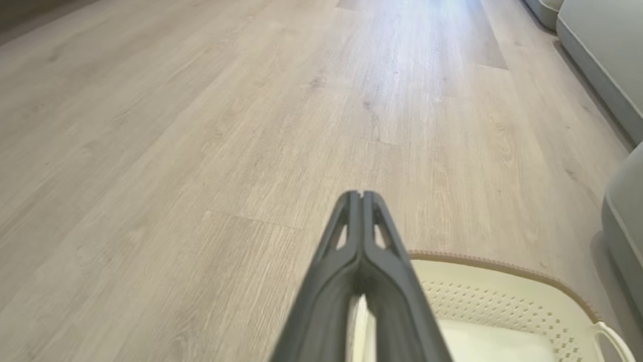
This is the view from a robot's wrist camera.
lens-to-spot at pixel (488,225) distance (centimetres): 70.7
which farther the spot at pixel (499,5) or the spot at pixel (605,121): spot at pixel (499,5)
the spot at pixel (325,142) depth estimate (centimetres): 86.4
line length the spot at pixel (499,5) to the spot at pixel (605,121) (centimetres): 116.3
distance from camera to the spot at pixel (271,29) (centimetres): 131.2
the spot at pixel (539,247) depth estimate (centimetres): 67.2
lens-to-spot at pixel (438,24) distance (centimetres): 152.8
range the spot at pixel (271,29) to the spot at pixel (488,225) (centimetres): 102.7
